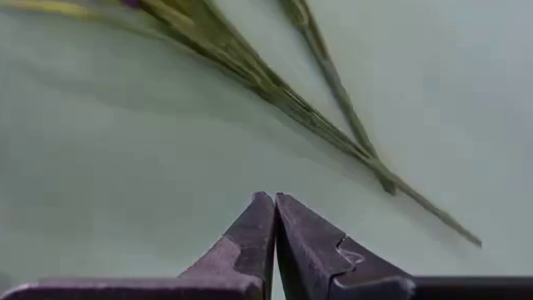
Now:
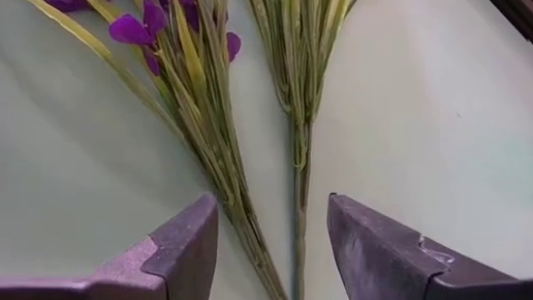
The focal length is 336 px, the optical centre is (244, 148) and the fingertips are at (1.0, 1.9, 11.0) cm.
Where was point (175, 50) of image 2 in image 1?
out of view
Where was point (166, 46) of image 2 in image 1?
out of view
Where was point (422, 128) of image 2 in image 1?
out of view
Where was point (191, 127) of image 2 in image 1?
[191, 36]
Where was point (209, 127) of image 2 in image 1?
[207, 29]
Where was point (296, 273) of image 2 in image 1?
[349, 117]
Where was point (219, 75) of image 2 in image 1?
out of view
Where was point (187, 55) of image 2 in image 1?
out of view
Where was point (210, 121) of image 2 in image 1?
[204, 23]
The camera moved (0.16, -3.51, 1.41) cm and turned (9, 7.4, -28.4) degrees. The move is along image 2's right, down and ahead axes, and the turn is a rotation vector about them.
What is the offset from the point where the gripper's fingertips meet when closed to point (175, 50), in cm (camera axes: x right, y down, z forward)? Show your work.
Match in image 1: out of view, so can't triangulate
Estimated depth ≈ 17.2 cm
Right of the camera = (x − centre x) × depth ÷ focal length = (175 − 244) × 17.2 ÷ 336 = -3.5 cm
Down from the camera = (y − centre y) × depth ÷ focal length = (50 − 148) × 17.2 ÷ 336 = -5.0 cm
From the fingertips = (right, down, depth) − fingertips = (-3.5, -5.0, 17.2) − (1.0, 1.9, 11.0) = (-4.5, -6.9, 6.2) cm
Between the fingers? no
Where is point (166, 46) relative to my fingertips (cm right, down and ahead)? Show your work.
Match in image 1: out of view, so can't triangulate
Estimated depth ≈ 16.9 cm
Right of the camera = (x − centre x) × depth ÷ focal length = (166 − 244) × 16.9 ÷ 336 = -3.9 cm
Down from the camera = (y − centre y) × depth ÷ focal length = (46 − 148) × 16.9 ÷ 336 = -5.1 cm
From the fingertips = (right, down, depth) − fingertips = (-3.9, -5.1, 16.9) − (1.0, 1.9, 11.0) = (-4.9, -7.0, 5.9) cm
Between the fingers? no
